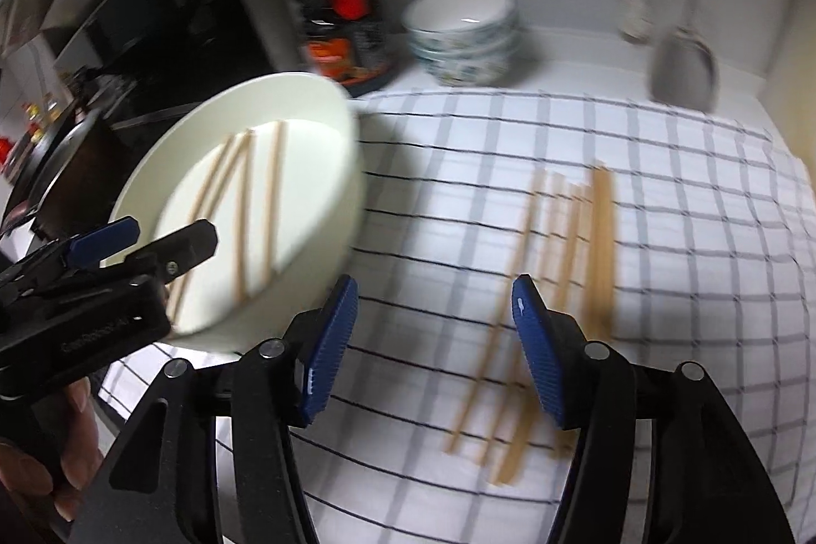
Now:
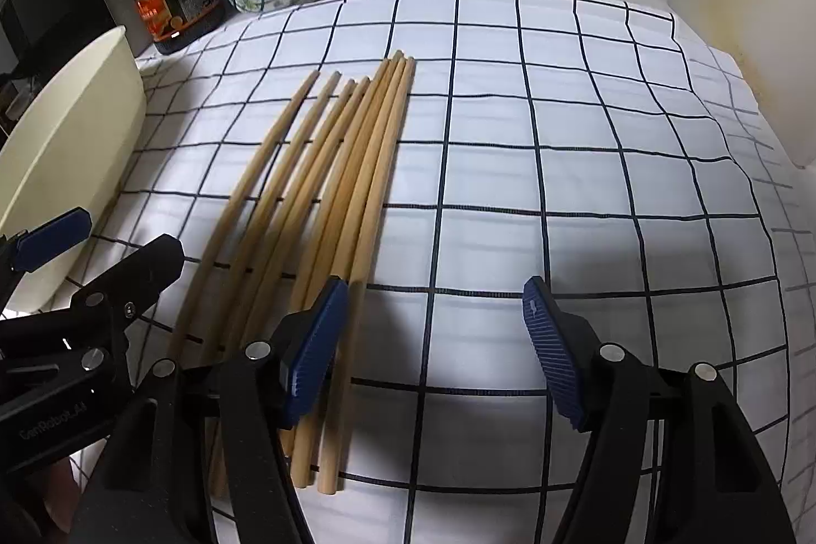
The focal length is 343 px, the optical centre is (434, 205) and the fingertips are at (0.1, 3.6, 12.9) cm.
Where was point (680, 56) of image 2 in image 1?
[770, 170]
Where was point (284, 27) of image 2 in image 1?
[491, 112]
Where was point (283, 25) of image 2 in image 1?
[488, 109]
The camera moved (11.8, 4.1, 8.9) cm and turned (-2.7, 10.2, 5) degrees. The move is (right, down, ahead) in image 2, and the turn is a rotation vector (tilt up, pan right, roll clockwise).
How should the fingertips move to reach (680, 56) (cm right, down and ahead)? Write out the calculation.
Same point in image 1: (770, 170)
Lens distortion: too large to triangulate
Depth ≈ 20.7 cm
Right of the camera ≈ 20.3 cm
Down from the camera ≈ -12.3 cm
Offset = (right, down, depth) - fingertips = (20.3, -12.3, 20.7) - (0.1, 3.6, 12.9) = (20.2, -15.9, 7.8) cm
If I closed now, would that point be between the fingertips? no
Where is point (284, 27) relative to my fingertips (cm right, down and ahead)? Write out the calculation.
Same point in image 1: (491, 112)
Lens distortion: too large to triangulate
Depth ≈ 24.1 cm
Right of the camera ≈ -12.7 cm
Down from the camera ≈ -15.1 cm
Offset = (right, down, depth) - fingertips = (-12.7, -15.1, 24.1) - (0.1, 3.6, 12.9) = (-12.8, -18.7, 11.2) cm
If I closed now, would that point be between the fingertips? no
